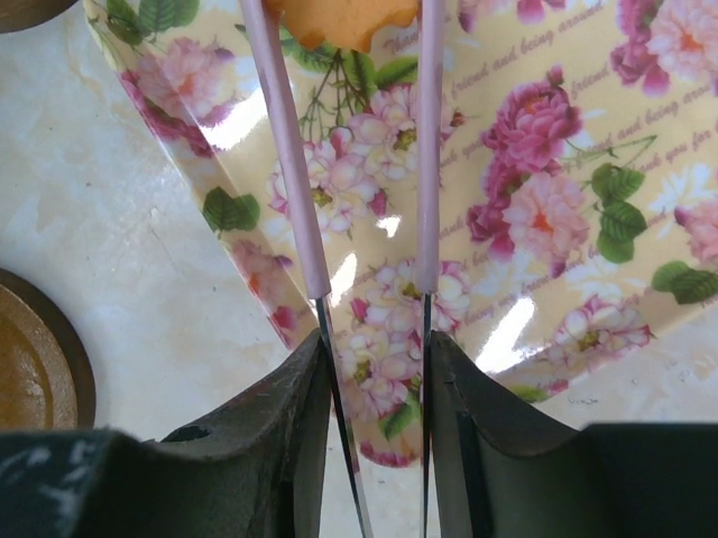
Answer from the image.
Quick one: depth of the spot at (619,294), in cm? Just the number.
17.6
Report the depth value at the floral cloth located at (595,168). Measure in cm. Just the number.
17.1
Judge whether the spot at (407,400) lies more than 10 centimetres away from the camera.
yes
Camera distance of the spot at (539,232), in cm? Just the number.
17.5
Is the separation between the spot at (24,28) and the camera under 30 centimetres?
yes
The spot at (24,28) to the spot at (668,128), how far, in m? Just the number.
0.241
